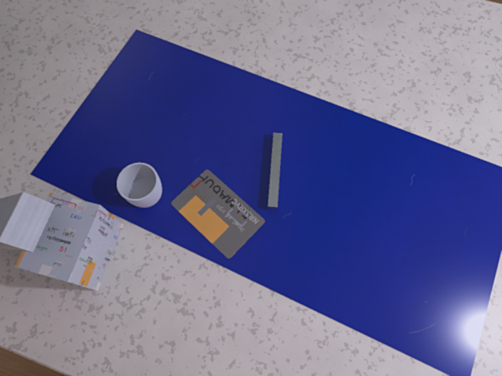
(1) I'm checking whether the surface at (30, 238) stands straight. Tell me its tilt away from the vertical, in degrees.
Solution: 43°
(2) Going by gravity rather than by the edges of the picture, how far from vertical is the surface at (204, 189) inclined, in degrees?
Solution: 90°
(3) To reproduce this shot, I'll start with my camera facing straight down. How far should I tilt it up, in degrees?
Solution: 21°
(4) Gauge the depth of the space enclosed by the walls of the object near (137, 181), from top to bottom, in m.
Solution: 0.028 m
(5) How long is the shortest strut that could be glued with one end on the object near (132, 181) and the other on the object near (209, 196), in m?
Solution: 0.013 m
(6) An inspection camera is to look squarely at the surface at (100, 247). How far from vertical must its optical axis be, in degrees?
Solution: 90°
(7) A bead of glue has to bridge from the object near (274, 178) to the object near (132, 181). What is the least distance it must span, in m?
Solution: 0.110 m
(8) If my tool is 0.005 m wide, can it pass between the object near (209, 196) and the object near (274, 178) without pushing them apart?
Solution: yes
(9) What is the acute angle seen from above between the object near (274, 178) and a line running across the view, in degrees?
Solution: 85°
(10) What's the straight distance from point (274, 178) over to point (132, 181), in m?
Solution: 0.149 m
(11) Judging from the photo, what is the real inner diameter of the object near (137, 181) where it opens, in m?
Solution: 0.037 m
